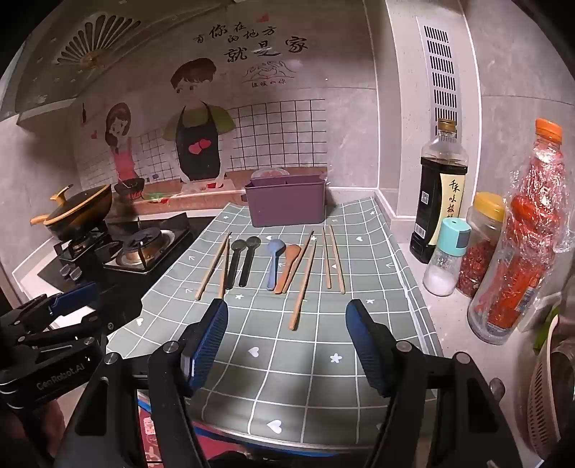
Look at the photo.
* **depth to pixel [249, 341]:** 10 inches
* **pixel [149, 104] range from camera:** 21 inches
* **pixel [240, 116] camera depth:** 22 inches
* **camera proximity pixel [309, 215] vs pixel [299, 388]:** pixel [299, 388]
